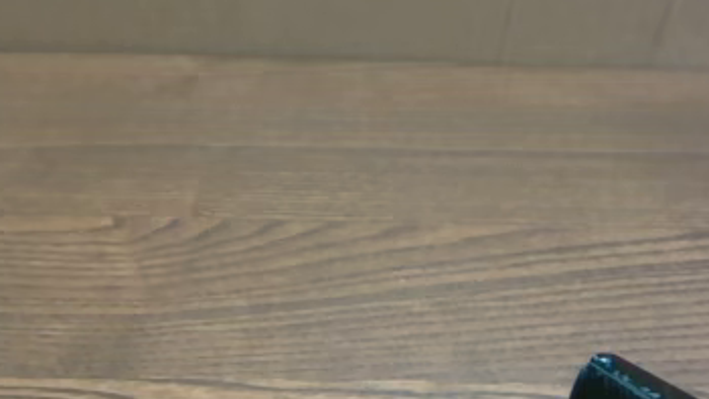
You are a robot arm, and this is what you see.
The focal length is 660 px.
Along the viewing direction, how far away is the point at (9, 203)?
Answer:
about 38.7 centimeters
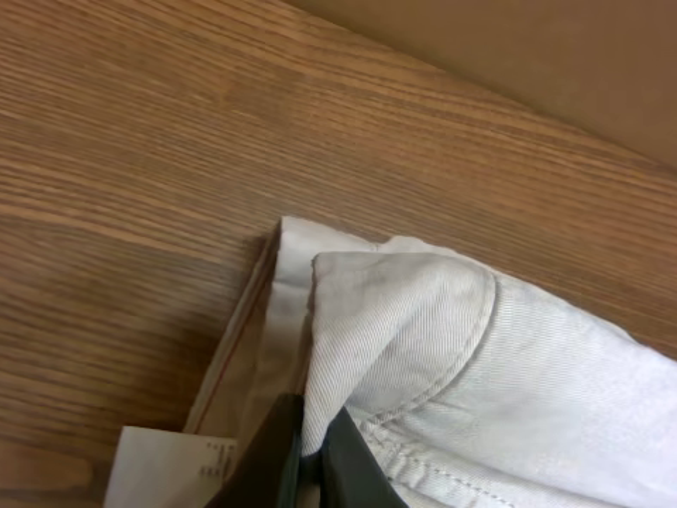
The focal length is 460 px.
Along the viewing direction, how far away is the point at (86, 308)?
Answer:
about 18.6 centimeters
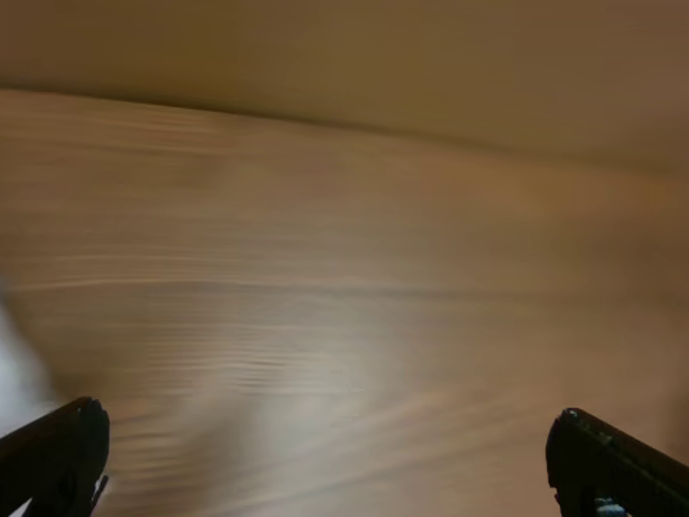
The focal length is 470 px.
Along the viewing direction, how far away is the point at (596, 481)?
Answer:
about 8.1 centimeters
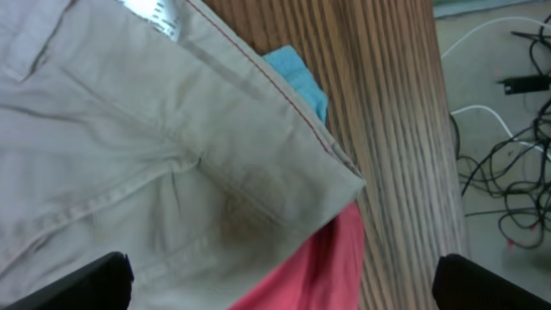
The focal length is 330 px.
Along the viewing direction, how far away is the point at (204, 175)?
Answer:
about 16.9 centimeters
